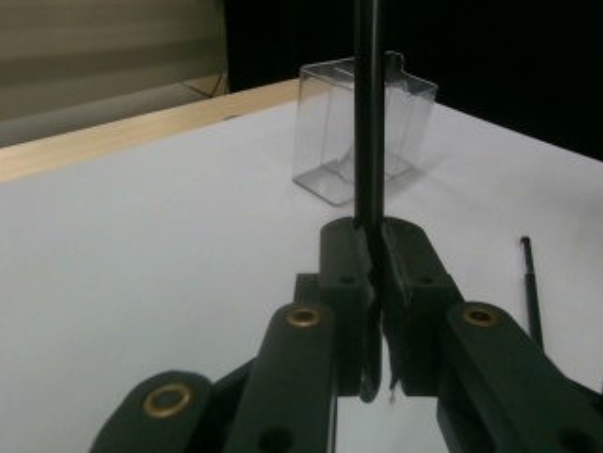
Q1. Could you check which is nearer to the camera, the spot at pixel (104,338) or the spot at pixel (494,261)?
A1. the spot at pixel (104,338)

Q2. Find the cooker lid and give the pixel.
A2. cooker lid not found

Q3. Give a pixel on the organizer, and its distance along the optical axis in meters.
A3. (326,142), 0.33 m

